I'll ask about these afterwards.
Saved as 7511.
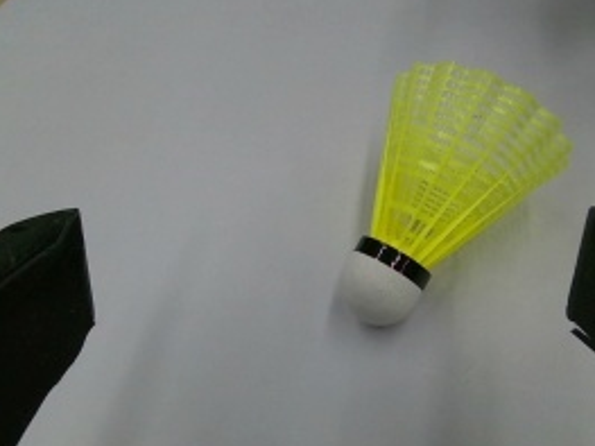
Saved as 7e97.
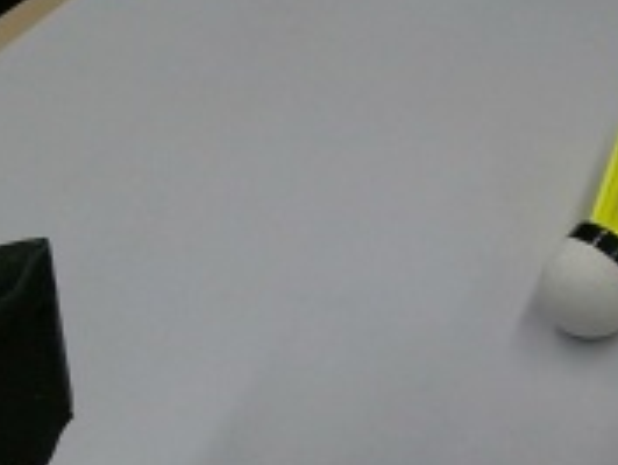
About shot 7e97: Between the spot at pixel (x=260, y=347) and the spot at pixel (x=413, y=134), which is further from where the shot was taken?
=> The spot at pixel (x=413, y=134).
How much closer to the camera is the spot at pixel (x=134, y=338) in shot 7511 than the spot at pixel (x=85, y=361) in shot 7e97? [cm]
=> 4.9 cm.
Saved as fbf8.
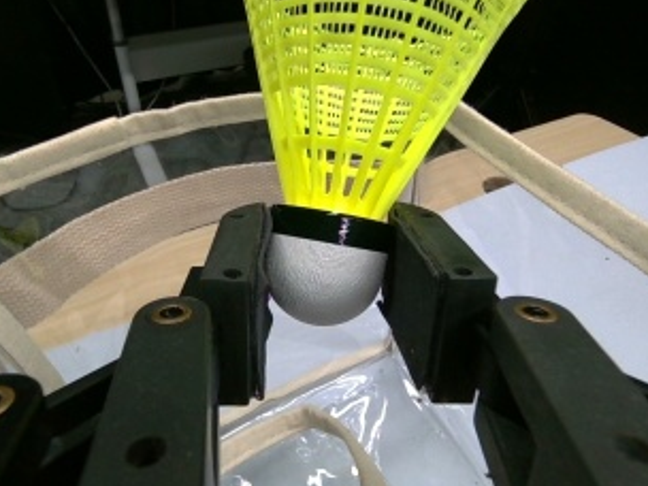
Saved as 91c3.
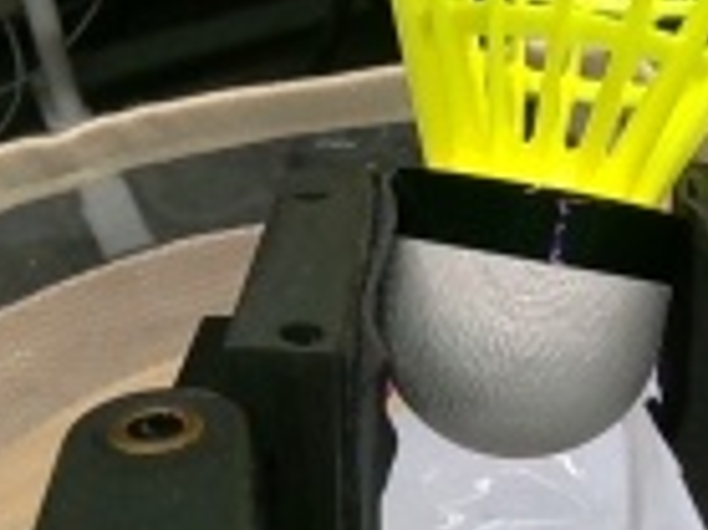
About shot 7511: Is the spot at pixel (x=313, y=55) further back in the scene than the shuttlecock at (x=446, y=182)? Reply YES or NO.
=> YES.
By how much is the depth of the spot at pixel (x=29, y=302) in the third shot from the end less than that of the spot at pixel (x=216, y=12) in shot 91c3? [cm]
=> 185.4 cm.
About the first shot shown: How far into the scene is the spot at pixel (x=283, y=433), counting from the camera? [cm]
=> 15.1 cm.
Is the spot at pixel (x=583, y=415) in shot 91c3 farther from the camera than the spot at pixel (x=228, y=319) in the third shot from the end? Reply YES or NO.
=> NO.
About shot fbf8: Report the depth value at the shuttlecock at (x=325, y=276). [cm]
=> 9.8 cm.
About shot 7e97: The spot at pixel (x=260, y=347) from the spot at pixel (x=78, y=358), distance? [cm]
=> 5.8 cm.
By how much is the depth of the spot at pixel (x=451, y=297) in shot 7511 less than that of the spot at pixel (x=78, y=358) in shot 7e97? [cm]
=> 6.8 cm.
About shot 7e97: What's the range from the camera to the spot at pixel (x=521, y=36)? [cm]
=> 31.8 cm.
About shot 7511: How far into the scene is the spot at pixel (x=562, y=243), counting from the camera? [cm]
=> 17.2 cm.
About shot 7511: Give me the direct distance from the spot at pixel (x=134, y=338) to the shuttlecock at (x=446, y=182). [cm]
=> 12.5 cm.
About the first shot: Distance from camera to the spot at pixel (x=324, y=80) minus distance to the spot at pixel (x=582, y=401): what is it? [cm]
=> 11.6 cm.
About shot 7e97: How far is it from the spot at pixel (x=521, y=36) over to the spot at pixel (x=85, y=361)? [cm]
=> 21.7 cm.
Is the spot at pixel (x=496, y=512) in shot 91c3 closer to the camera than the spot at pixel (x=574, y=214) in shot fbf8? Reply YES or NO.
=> NO.
